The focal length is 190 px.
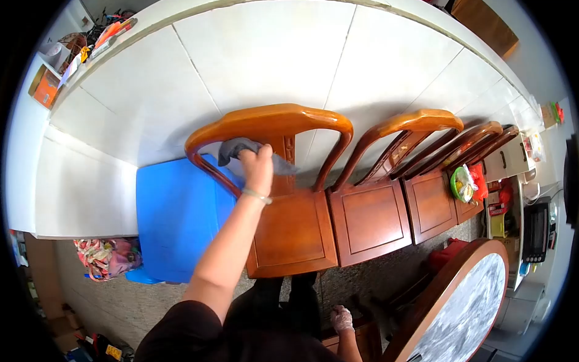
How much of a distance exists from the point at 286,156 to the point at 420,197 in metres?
0.825

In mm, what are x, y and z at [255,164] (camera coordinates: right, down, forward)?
(-60, -29, 332)

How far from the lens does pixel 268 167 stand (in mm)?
335

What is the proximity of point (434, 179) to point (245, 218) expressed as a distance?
109.6 cm

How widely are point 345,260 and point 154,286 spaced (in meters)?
1.670

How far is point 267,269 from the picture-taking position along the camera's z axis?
0.787 m

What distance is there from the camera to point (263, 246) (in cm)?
80.1

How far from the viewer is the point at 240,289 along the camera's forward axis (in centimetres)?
117.1

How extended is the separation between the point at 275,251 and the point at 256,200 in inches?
21.08

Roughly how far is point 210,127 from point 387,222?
869 millimetres

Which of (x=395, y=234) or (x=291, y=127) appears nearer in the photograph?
(x=291, y=127)

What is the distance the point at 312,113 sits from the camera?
332mm

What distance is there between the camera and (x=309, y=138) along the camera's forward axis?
684 mm

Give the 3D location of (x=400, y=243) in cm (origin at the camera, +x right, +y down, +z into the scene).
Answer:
(57.0, 32.4, 80.8)

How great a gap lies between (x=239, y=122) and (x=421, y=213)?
3.321 feet

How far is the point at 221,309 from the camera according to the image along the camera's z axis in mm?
250

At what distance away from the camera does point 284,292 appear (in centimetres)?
114.9

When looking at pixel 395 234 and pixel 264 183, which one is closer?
pixel 264 183

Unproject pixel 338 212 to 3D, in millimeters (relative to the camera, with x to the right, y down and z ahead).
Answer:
(224, 144, 841)

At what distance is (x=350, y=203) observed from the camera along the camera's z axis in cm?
85.6
